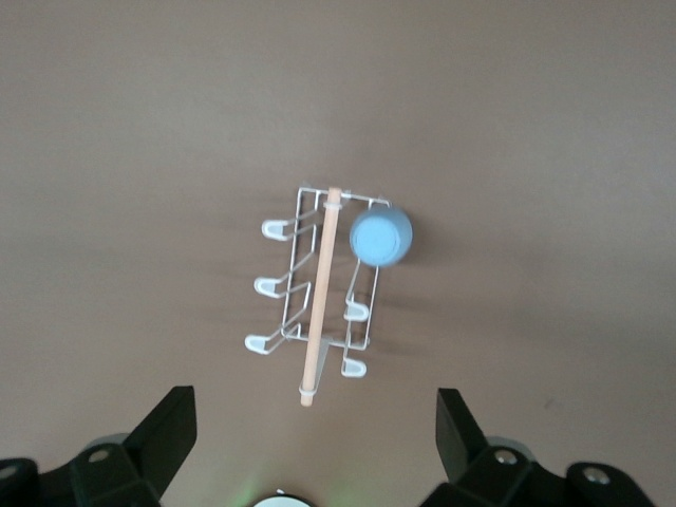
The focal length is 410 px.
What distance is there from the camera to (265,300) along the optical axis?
639 mm

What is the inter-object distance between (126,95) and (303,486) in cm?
68.6

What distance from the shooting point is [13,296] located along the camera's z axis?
676 millimetres

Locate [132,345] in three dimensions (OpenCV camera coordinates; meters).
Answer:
(-0.346, 0.146, 0.675)

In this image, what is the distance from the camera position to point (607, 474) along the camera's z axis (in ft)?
0.312

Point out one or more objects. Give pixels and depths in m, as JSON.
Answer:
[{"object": "cup", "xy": [381, 235], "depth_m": 0.442}, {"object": "holder", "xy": [320, 296], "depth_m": 0.448}]

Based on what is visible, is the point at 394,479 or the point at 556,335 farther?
the point at 394,479

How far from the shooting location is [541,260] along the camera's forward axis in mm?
589

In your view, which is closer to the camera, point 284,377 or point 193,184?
point 193,184

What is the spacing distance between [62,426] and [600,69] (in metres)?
1.013

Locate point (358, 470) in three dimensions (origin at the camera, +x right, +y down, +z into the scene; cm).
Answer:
(2.9, 35.6, 68.2)

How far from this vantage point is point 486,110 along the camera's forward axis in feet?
1.828

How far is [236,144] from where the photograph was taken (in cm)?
59.6

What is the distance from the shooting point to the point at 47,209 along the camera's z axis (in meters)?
0.641

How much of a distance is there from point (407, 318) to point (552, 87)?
37.8cm

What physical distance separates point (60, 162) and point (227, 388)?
0.440 m

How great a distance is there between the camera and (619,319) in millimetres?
595

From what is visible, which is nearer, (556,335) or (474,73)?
(474,73)
